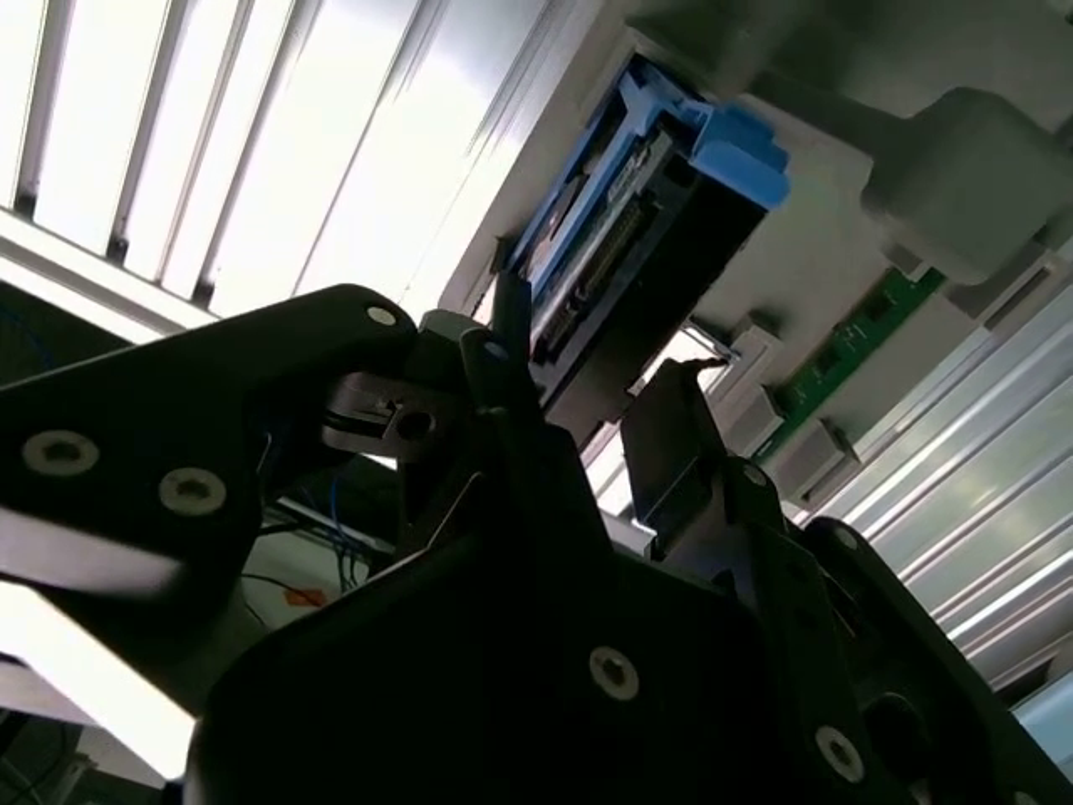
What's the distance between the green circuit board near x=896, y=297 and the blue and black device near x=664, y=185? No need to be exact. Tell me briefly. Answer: approx 19 cm
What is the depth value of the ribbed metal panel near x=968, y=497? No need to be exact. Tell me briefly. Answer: Approximately 34 cm.
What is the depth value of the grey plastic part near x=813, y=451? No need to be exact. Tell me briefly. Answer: Roughly 30 cm.
